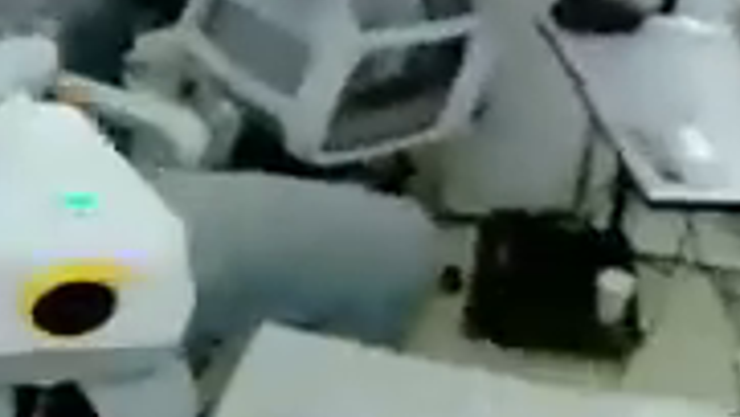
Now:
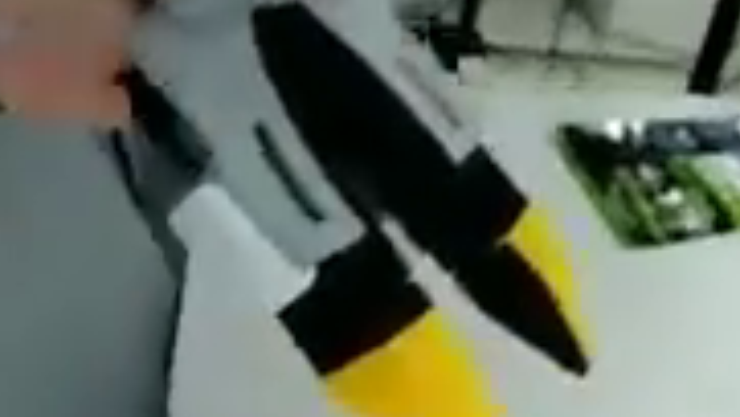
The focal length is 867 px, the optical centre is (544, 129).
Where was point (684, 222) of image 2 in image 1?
out of view
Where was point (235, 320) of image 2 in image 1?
out of view
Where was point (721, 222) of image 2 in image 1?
out of view
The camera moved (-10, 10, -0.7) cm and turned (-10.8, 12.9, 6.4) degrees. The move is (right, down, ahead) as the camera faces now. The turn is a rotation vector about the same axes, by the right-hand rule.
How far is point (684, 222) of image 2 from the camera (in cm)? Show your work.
In image 1: out of view, so can't triangulate
Depth ≈ 47.2 cm
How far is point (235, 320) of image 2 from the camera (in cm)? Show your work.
In image 1: out of view, so can't triangulate
Depth ≈ 34.4 cm
